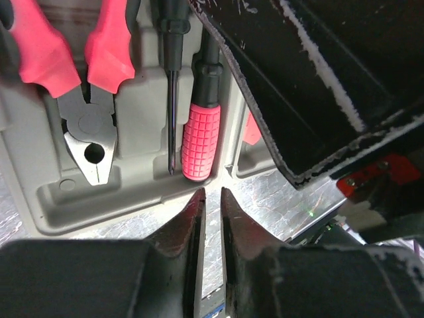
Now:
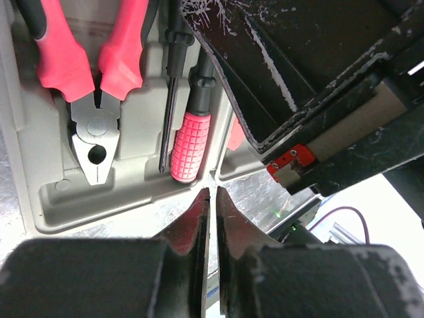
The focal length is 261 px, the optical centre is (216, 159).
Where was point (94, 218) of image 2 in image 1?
[99, 220]
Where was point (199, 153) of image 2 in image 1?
[210, 148]
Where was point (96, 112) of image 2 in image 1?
[87, 108]
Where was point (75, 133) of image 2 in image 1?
[67, 131]
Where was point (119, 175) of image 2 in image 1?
[125, 174]
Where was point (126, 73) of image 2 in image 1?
[114, 63]
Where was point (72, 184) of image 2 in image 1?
[77, 184]
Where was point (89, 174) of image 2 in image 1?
[89, 174]
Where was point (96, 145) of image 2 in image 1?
[92, 143]
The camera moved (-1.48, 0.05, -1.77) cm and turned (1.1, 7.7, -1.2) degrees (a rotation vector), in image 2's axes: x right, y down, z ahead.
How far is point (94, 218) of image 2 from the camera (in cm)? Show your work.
Match in image 1: (99, 220)
Lens distortion: small
With the camera's turn undone = (99, 220) rotated by (-1.1, -7.7, 1.2) degrees = (52, 227)
Parallax in x = 52 - 94 = -42 px
Pixels from centre = 52 - 216 = -164 px
Depth = (focal length * move right - pixels from centre * move ahead) / parallax = (261 * (-1.48) - (-164) * (-1.77)) / (-42) = (-386.28 - 290.28) / (-42) = -676.56 / (-42) = 16.1 cm
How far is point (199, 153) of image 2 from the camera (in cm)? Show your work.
Match in image 1: (210, 148)
Lens distortion: small
With the camera's turn undone = (210, 148) rotated by (-1.1, -7.7, 1.2) degrees = (175, 152)
Parallax in x = 175 - 199 = -24 px
Pixels from centre = 175 - 216 = -41 px
Depth = (focal length * move right - pixels from centre * move ahead) / parallax = (261 * (-1.48) - (-41) * (-1.77)) / (-24) = (-386.28 - 72.57) / (-24) = -458.85 / (-24) = 19.1 cm
